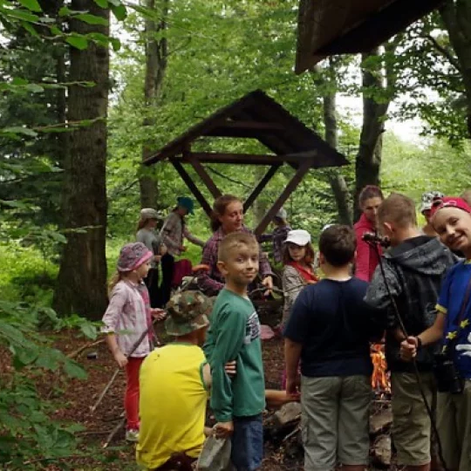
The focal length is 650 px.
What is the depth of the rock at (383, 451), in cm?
474.2
